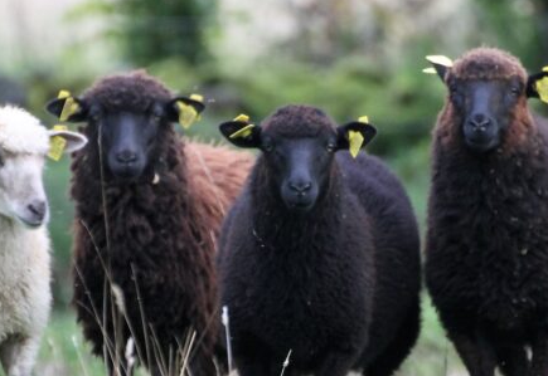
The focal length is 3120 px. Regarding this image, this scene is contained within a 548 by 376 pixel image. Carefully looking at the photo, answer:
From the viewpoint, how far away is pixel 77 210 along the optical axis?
17.9m

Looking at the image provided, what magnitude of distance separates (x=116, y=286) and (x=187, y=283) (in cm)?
44

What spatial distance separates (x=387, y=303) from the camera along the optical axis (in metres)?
17.1

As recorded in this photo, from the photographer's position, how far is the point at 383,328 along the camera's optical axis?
1714cm

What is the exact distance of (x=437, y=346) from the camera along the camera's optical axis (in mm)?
26634

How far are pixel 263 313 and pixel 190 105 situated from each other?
1.89m

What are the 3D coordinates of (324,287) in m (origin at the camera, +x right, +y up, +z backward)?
(0.26, -0.51, -16.02)

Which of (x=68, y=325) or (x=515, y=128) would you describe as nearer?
(x=515, y=128)

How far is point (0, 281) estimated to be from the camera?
15784mm

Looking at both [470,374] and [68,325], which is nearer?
[470,374]

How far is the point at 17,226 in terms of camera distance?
1601cm

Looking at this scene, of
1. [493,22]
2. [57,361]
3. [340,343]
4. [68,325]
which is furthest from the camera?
[493,22]

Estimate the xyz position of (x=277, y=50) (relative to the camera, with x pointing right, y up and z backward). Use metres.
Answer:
(0.05, 1.81, -41.24)

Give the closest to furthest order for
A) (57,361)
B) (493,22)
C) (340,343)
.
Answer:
(340,343) → (57,361) → (493,22)

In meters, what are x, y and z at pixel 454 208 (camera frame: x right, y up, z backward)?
(0.97, -0.11, -16.86)

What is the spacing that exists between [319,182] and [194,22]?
20721 millimetres

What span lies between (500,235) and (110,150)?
2203 mm

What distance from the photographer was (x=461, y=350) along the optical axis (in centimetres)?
1673

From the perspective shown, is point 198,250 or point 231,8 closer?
point 198,250

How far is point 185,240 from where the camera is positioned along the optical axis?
694 inches

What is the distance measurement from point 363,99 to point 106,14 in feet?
10.9

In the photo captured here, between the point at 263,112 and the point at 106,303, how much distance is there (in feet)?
57.4

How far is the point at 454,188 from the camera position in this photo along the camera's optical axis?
55.4 ft
